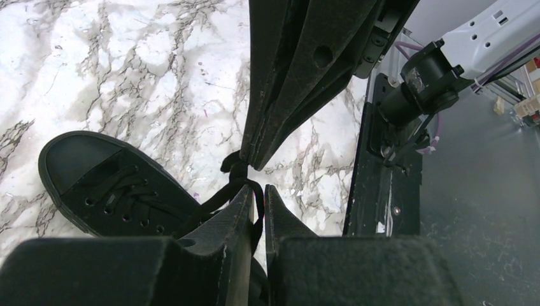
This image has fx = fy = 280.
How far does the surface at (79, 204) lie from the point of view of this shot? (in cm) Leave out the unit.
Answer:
23.2
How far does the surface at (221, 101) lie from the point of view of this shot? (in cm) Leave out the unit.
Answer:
38.4
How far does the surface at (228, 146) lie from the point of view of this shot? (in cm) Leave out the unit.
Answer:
35.7
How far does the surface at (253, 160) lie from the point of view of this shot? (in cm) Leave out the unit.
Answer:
15.7
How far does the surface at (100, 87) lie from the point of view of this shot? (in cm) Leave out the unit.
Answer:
32.5
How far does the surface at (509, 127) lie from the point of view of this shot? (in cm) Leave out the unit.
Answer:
67.3
